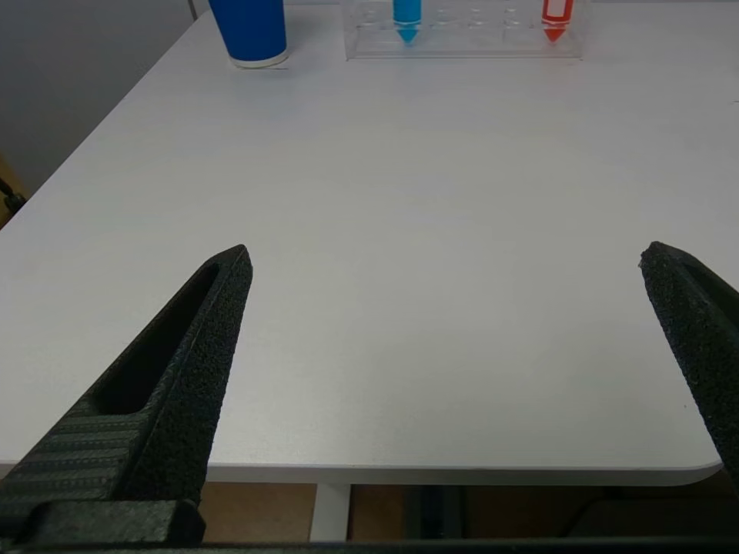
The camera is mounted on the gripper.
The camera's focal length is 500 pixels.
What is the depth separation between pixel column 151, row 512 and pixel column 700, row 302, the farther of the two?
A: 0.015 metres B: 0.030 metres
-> B: 0.030 metres
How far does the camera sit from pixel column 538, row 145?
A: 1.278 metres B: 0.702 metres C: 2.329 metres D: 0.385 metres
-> D: 0.385 metres
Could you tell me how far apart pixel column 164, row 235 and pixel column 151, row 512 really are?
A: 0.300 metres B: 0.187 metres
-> A: 0.300 metres
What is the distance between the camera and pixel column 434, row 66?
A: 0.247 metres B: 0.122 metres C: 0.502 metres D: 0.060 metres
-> C: 0.502 metres
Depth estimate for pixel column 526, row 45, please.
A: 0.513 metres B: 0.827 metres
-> A: 0.513 metres
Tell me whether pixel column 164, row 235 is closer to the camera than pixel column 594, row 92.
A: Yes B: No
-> A: Yes
